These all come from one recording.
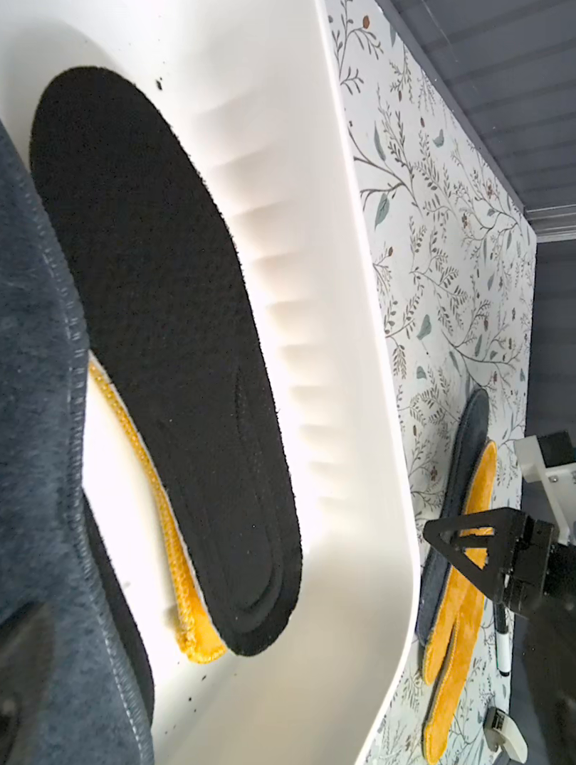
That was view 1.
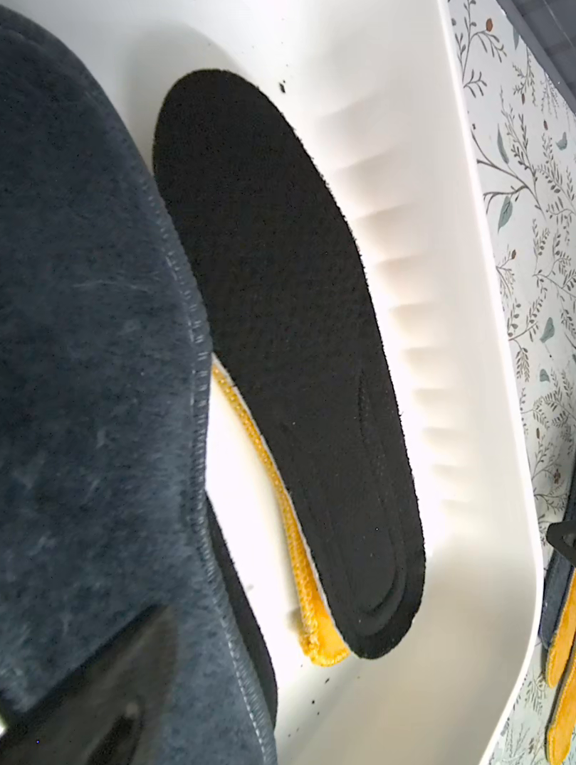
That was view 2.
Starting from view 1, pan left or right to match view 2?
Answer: Left
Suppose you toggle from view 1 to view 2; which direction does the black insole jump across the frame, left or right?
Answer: Right
